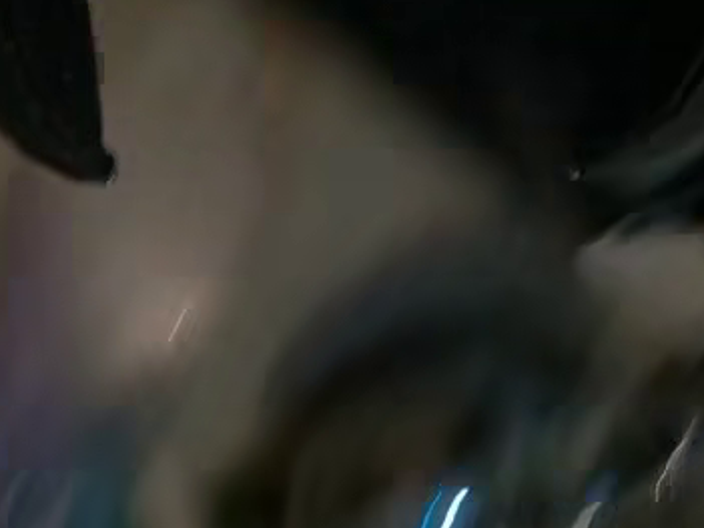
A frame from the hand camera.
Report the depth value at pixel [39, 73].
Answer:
8.0 centimeters
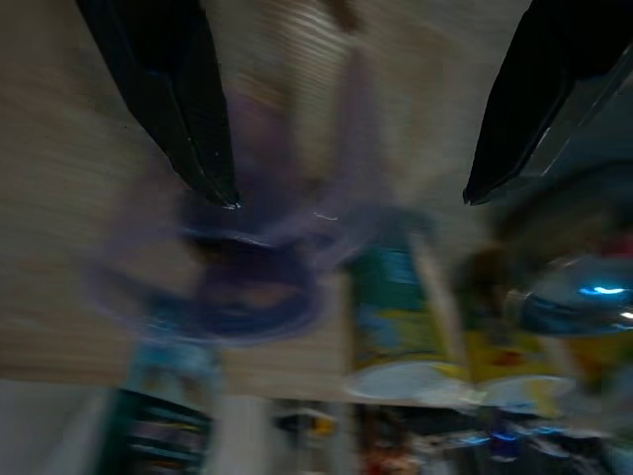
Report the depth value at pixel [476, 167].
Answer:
10.3 centimeters
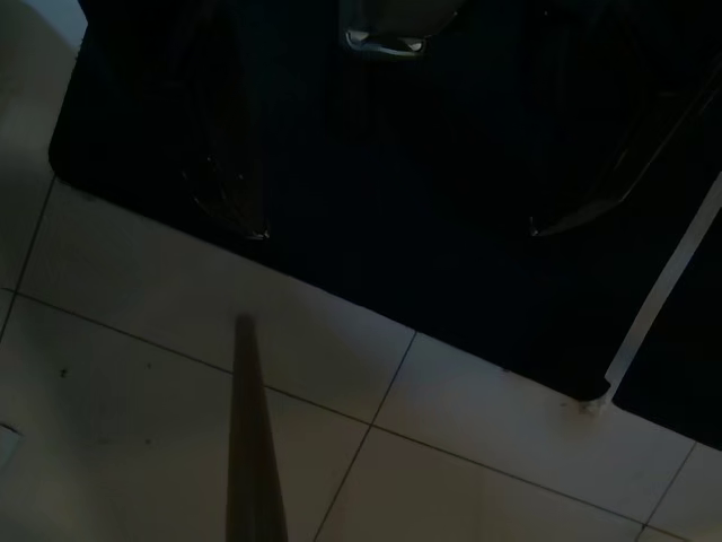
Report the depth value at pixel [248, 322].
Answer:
68.4 centimeters
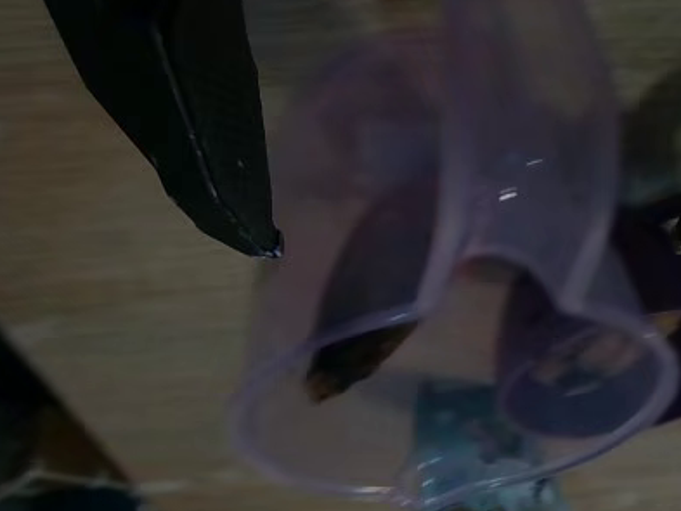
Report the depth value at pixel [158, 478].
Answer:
44.9 centimeters
